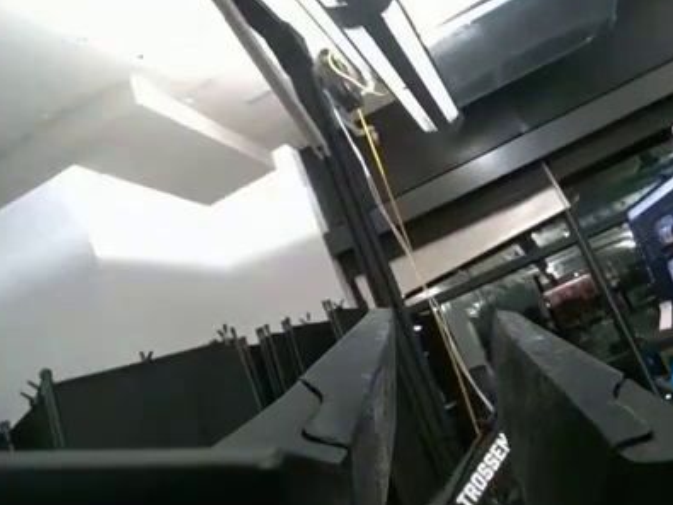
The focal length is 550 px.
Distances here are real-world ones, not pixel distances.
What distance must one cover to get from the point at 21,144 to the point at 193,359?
1.60 m

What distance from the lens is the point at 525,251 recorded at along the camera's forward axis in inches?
136.62

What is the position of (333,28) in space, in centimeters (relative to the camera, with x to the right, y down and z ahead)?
(-0.8, -68.1, 166.1)

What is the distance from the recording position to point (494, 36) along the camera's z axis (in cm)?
286.8

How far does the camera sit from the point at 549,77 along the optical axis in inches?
130.39

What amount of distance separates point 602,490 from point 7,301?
141.55 inches

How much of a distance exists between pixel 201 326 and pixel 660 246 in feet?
8.57

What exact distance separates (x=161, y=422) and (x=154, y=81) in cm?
171.4

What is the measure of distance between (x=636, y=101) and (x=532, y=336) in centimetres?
365.3

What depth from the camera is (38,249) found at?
3163mm

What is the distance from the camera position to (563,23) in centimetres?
290.1

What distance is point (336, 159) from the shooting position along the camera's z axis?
2.804 feet

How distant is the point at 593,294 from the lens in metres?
3.32

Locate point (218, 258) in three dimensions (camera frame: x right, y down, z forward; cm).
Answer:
(-76.8, 3.6, 378.3)

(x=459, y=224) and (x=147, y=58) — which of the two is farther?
(x=459, y=224)

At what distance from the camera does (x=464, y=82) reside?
3.23m

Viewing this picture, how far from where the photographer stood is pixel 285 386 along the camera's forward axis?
2817 mm

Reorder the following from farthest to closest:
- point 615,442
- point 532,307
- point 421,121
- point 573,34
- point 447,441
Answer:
point 532,307
point 573,34
point 421,121
point 447,441
point 615,442

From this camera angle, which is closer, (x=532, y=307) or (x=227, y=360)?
(x=227, y=360)

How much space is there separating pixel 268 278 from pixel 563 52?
7.674 ft

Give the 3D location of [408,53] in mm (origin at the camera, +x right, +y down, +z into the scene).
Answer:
(255, -703, 1911)

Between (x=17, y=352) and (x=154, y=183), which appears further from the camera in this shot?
(x=154, y=183)

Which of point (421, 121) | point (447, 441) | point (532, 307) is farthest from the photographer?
point (532, 307)
